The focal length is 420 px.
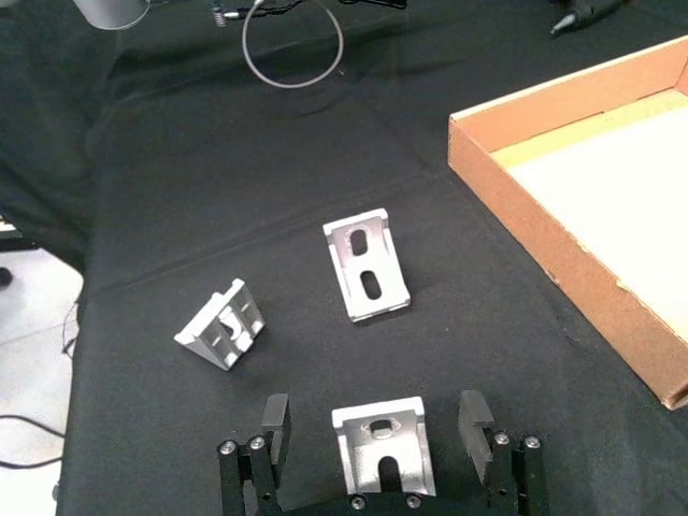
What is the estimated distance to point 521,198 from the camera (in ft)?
0.774

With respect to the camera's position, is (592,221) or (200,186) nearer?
(592,221)

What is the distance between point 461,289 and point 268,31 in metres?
0.419

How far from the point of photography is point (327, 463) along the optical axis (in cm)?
19.2

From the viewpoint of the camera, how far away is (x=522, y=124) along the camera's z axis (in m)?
0.303

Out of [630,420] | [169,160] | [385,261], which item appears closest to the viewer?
[630,420]

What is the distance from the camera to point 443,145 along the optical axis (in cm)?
32.6

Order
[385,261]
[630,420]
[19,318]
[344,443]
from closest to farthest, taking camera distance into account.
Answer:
[344,443] < [630,420] < [385,261] < [19,318]

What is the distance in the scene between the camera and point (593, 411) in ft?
0.627

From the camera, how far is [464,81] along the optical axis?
382 millimetres

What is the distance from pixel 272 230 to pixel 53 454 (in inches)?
40.55

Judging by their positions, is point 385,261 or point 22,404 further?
point 22,404

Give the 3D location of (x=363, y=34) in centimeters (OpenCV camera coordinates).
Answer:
(2.3, -24.9, 46.7)

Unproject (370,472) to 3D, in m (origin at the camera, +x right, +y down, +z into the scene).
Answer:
(0.011, 0.086, 0.170)

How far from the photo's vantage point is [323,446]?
198 mm

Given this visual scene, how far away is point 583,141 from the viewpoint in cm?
30.6

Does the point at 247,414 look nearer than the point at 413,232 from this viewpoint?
Yes

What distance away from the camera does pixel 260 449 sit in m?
0.132

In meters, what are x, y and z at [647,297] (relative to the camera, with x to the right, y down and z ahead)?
(0.162, 0.021, 0.224)

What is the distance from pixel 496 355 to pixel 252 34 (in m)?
0.468

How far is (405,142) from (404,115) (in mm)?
38

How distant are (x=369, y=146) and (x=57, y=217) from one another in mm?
1025

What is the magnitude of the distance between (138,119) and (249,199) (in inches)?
7.51
